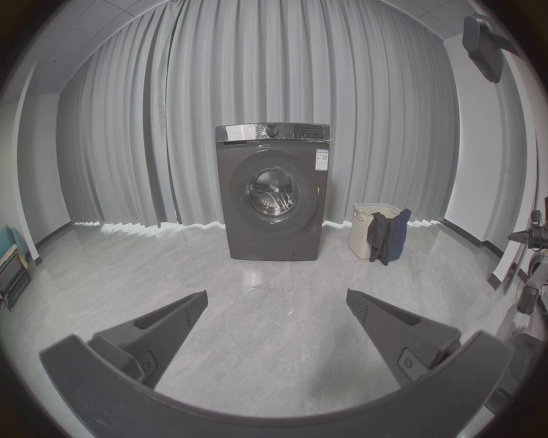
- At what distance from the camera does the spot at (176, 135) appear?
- 111.7 centimeters
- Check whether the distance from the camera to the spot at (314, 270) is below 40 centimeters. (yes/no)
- no
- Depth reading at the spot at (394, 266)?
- 85.2 centimeters
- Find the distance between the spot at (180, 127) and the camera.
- 109.7 centimeters
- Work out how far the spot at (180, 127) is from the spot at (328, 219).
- 172.9 centimeters
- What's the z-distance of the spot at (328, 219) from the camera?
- 151.5 centimeters
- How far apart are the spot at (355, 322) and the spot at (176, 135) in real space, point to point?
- 188.8 centimeters
